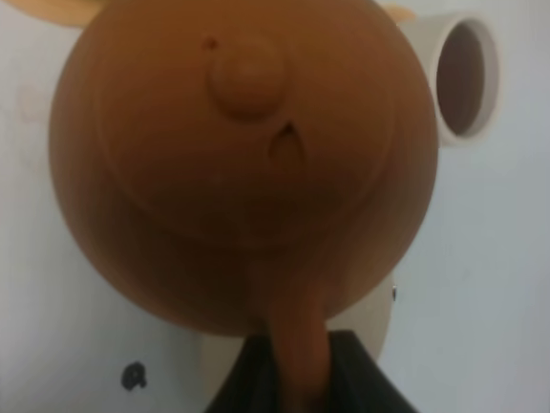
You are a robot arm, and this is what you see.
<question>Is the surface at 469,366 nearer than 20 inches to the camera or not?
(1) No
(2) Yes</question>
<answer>2</answer>
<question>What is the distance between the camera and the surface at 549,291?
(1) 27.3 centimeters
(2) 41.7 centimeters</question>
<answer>2</answer>
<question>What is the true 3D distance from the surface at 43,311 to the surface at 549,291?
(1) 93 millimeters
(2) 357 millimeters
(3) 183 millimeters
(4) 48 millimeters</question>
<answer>2</answer>
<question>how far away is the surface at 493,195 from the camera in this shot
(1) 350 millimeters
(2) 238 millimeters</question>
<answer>1</answer>
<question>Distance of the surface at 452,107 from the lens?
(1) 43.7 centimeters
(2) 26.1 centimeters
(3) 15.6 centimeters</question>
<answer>2</answer>
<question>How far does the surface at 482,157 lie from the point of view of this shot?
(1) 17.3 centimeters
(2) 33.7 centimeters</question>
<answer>2</answer>
